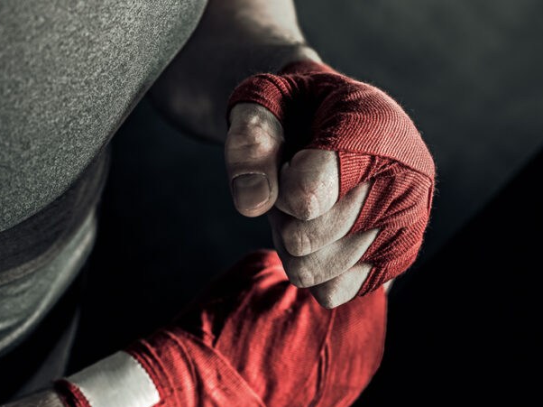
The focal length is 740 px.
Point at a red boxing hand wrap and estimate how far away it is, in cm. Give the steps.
Pixel: (359, 152)
Edge pixels: (290, 64), (420, 243)
Apparent size = √((420 - 290)² + (243 - 64)²) = 221 px
Physical size ≈ 11.8 cm
Distance = focal length × physical size / apparent size = 740 × 11.8 / 221 = 39.5 cm
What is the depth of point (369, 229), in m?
0.397
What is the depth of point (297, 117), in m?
0.408
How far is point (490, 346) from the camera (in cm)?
45.3
